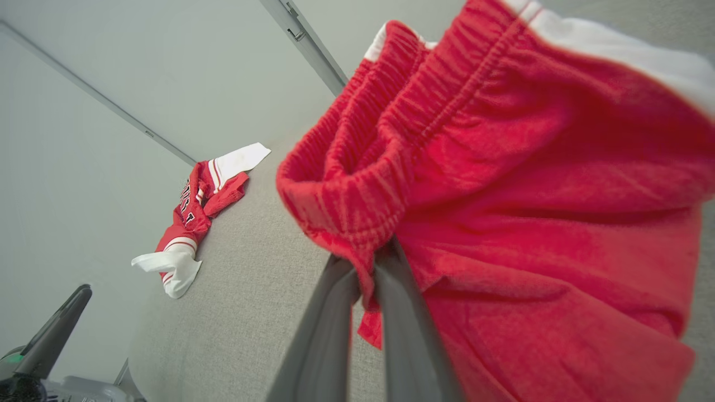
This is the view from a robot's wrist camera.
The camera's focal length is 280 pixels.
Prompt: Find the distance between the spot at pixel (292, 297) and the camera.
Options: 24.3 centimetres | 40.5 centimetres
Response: 24.3 centimetres

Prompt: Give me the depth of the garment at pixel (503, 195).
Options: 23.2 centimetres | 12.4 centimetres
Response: 12.4 centimetres

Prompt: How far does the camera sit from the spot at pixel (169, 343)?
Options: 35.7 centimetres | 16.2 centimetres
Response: 35.7 centimetres

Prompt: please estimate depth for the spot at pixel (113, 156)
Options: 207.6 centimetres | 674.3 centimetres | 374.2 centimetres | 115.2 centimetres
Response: 115.2 centimetres

